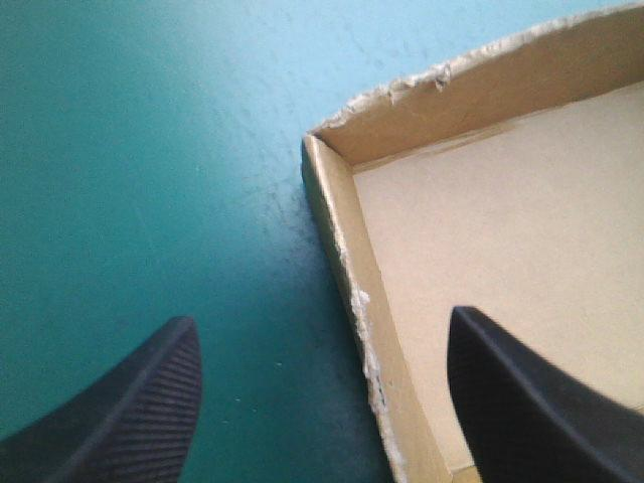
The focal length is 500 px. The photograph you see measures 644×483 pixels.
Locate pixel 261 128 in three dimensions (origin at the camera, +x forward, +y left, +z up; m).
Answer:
(0.284, 0.032, 0.050)

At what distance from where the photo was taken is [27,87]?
28.5 centimetres

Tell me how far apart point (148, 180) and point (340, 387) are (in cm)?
15.6

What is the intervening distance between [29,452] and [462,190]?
0.789 feet

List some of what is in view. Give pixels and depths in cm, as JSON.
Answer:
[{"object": "tray floor", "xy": [503, 221], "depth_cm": 27.1}, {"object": "teal-green cover", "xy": [151, 151], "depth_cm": 28.1}]

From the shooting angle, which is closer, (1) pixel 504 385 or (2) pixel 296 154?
(1) pixel 504 385

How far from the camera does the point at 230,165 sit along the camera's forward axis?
28.2 cm

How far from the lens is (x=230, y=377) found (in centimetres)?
27.2

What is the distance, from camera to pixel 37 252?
0.28 metres

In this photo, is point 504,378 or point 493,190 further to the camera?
point 493,190

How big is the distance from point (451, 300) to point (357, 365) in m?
0.06

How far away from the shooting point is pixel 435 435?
0.26m

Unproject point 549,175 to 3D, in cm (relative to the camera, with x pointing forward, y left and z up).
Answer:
(27.7, -12.8, 2.3)

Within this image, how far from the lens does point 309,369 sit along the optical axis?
10.70 inches

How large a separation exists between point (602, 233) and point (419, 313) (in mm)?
110

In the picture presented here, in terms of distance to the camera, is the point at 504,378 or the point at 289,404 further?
the point at 289,404

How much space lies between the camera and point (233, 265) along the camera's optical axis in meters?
0.28

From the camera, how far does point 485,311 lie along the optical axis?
0.27 m
